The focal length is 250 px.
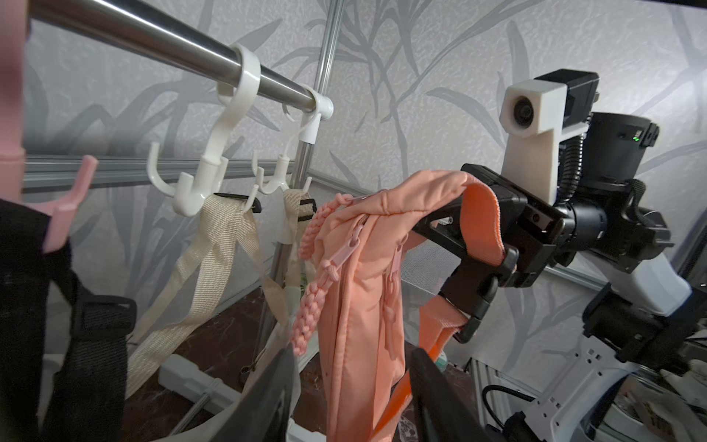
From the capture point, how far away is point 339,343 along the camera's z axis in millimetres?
155

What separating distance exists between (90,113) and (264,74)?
0.335 metres

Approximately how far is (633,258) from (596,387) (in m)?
0.310

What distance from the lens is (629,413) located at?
699 mm

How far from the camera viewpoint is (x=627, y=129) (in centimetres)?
20.4

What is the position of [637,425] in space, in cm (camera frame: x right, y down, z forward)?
(78.3, 53.0, 67.7)

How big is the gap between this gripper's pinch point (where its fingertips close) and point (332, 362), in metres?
0.074

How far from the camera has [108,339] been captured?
13.5cm

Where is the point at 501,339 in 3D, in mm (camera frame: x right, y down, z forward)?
(465, 348, 769)

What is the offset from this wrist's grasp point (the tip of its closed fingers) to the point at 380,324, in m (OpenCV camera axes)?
(0.020, 0.017, 0.074)

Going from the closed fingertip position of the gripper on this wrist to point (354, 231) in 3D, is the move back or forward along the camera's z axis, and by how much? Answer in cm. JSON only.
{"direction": "forward", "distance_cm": 6.7}

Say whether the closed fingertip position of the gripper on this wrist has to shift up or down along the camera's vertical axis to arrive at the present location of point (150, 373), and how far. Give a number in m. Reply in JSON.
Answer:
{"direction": "down", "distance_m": 0.074}

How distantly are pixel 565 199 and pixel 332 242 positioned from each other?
19.9 cm

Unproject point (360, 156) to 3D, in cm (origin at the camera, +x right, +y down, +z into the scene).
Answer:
(2.8, -19.5, 81.8)

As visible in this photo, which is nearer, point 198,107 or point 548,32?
point 198,107

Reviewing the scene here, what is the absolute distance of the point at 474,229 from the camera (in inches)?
6.49

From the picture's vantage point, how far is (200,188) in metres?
0.205

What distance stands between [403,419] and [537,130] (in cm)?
62.1

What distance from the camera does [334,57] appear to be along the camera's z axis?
0.787 meters

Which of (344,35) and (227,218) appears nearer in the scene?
(227,218)

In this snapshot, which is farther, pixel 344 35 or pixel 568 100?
pixel 344 35

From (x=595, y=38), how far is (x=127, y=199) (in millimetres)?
1025

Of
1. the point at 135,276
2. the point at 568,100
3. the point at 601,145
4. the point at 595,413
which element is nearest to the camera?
the point at 568,100

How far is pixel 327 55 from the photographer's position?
772 mm

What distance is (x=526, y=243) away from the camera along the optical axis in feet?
0.639

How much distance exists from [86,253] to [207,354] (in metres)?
0.309

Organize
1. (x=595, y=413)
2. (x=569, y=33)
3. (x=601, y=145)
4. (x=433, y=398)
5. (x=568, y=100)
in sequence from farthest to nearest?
(x=595, y=413), (x=569, y=33), (x=601, y=145), (x=568, y=100), (x=433, y=398)
